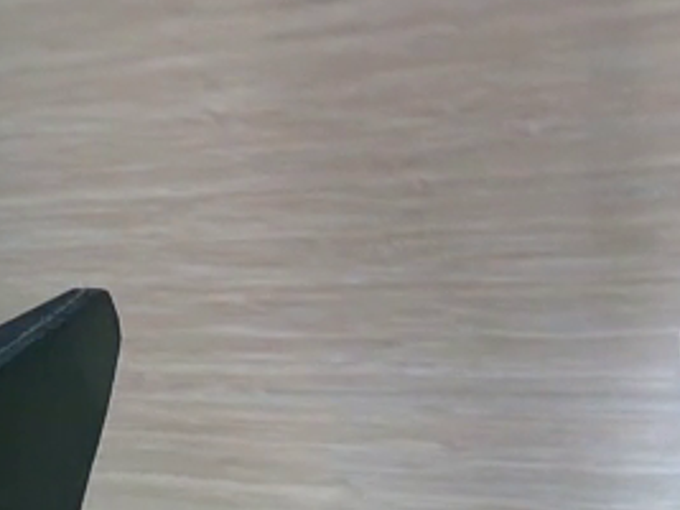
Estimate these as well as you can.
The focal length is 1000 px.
Along the camera's viewing axis, pixel [490, 62] is 0.42 metres out.
Pixel [85, 263] sits 0.51 metres from the camera.
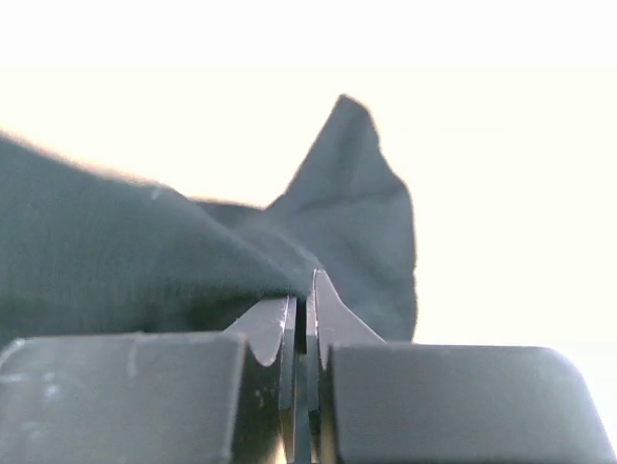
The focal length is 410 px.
Along the camera's viewing axis, pixel [225, 16] is 0.39 metres out.
Pixel [580, 118] sits 0.53 metres from the camera.
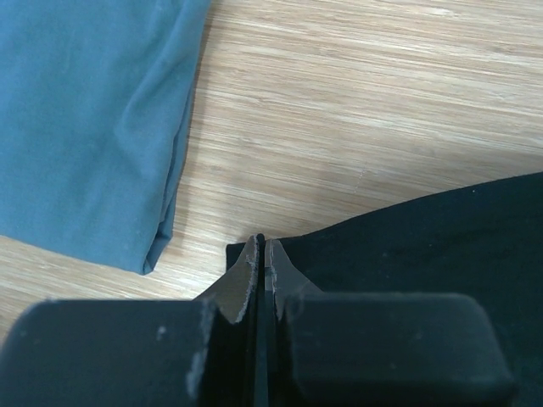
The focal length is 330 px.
Along the camera's viewing axis, pixel [140, 339] is 0.03 metres out.
Pixel [58, 154] sits 0.21 metres from the camera.
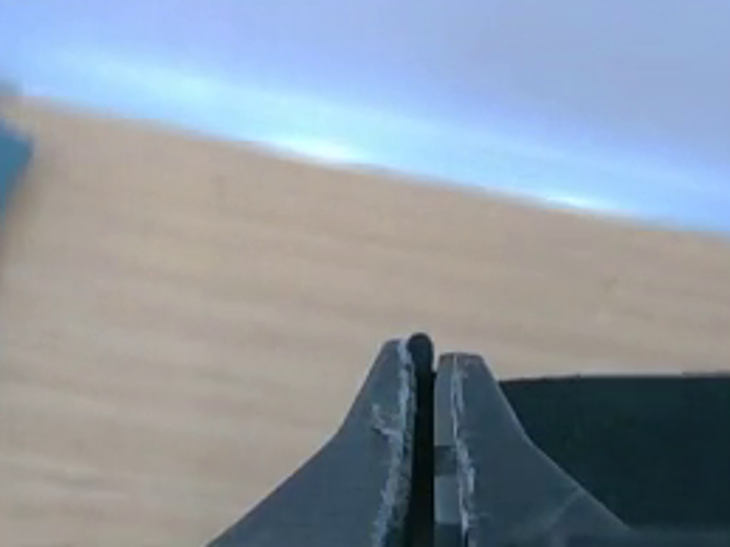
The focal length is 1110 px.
Along the camera's viewing axis, pixel [325, 520] is 0.09 metres out.
Pixel [18, 218] sits 0.59 metres from the camera.
